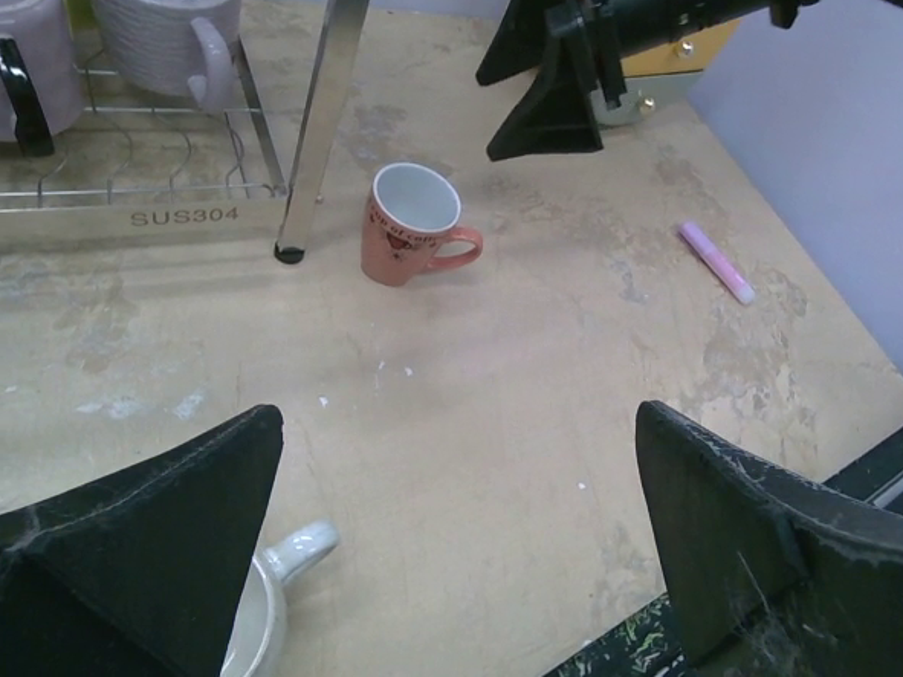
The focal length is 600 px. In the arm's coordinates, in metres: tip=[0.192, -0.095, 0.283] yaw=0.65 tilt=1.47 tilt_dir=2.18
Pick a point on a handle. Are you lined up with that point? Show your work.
Handle: at (307, 546)
Spot straight below the gripper: (300, 610)
Error right in the picture ≈ -0.010 m
Error up in the picture ≈ 0.016 m
Picture right, in the arm's axes = (cos(yaw), sin(yaw)) = (cos(0.65), sin(0.65)) = (0.796, 0.605)
Picture up, in the arm's axes = (-sin(yaw), cos(yaw)) = (-0.605, 0.796)
Move = error right × picture right + error up × picture up = -0.010 × (0.796, 0.605) + 0.016 × (-0.605, 0.796) = (-0.018, 0.007) m
New position = tip + move = (0.192, -0.095) + (-0.018, 0.007) = (0.174, -0.088) m
Distance to move = √((-0.018)² + 0.007²) = 0.019 m
Lined up (within 0.02 m)? 0.019 < 0.02, so yes
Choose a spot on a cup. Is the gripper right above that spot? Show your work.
Cup: at (393, 222)
Spot straight below the gripper: (300, 610)
Error right in the picture ≈ 0.011 m
Error up in the picture ≈ 0.241 m
Picture right, in the arm's axes = (cos(yaw), sin(yaw)) = (cos(0.65), sin(0.65)) = (0.796, 0.605)
Picture up, in the arm's axes = (-sin(yaw), cos(yaw)) = (-0.605, 0.796)
Move = error right × picture right + error up × picture up = 0.011 × (0.796, 0.605) + 0.241 × (-0.605, 0.796) = (-0.137, 0.198) m
New position = tip + move = (0.192, -0.095) + (-0.137, 0.198) = (0.055, 0.103) m
Distance to move = √((-0.137)² + 0.198²) = 0.241 m
Lined up (within 0.02 m)? 0.241 ≥ 0.02, so no
